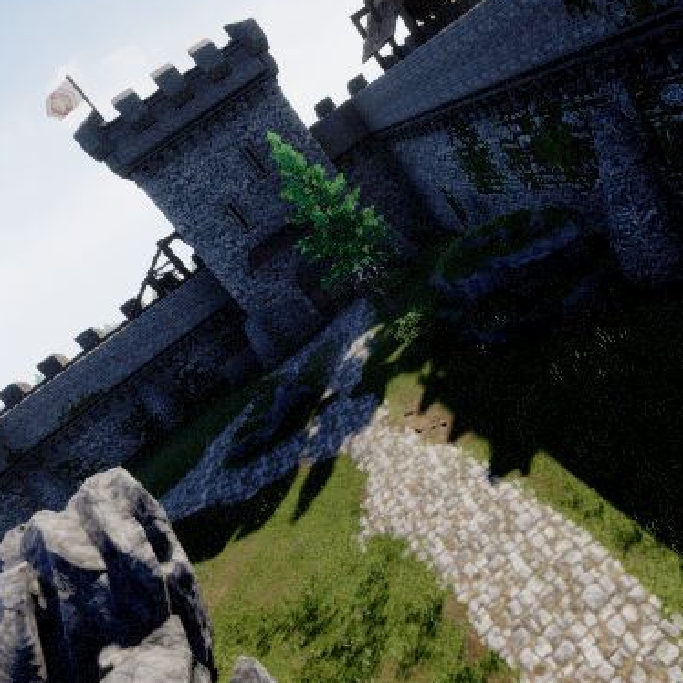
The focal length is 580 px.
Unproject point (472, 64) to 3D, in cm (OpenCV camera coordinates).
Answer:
(494, -1047, 2080)

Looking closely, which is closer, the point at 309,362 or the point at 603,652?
the point at 603,652

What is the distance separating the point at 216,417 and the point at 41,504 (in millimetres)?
13965

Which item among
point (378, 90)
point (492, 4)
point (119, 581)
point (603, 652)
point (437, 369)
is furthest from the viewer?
point (378, 90)

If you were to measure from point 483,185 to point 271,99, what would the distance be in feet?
46.9

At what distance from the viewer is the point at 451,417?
1966 centimetres

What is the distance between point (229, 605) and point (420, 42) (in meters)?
23.3

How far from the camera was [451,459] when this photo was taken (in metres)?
17.5

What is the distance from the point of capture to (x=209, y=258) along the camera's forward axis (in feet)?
119

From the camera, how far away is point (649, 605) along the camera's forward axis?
10268 millimetres

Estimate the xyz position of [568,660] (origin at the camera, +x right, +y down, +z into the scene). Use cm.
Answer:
(414, 570, 1054)

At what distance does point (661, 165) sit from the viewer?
1609 cm

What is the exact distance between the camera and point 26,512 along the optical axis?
132 ft

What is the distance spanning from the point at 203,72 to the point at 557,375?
26.8 m

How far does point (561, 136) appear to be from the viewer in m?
19.7

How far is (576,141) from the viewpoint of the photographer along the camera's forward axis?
62.8 ft

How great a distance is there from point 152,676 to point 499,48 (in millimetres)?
19364

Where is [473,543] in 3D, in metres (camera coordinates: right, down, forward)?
(3.29, 4.83, 14.29)

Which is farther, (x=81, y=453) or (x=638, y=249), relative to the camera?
(x=81, y=453)

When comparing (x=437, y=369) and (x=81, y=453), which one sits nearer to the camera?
(x=437, y=369)

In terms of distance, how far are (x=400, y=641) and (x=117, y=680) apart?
219 inches

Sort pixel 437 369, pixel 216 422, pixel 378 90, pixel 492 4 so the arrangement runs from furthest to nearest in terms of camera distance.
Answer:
pixel 216 422 → pixel 378 90 → pixel 437 369 → pixel 492 4

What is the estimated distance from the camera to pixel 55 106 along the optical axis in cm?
3870
